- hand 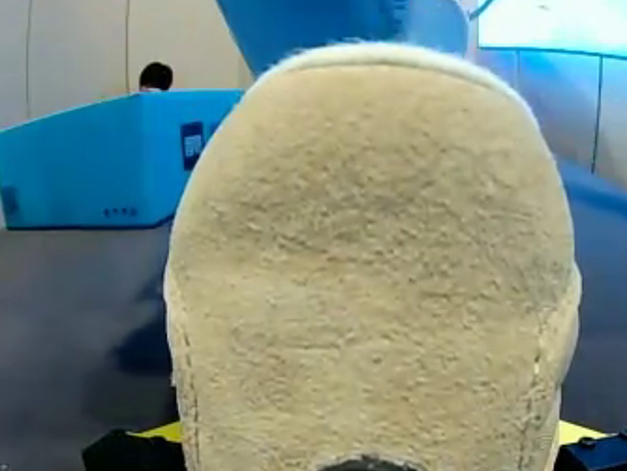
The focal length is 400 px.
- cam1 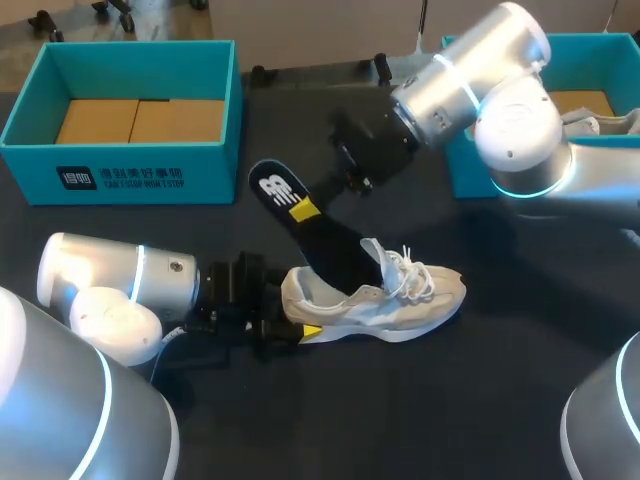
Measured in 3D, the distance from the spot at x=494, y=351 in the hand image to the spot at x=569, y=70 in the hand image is 89.6 inches.
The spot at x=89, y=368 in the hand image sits 7.1 inches from the camera.
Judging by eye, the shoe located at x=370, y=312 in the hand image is 2.1 inches from the camera.
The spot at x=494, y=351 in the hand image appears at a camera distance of 2.0 inches.
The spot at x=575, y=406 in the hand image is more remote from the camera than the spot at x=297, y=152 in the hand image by 3.0 inches.
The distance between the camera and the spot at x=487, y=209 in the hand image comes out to 2.1 inches.
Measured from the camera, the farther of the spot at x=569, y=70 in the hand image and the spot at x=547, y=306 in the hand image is the spot at x=569, y=70 in the hand image.
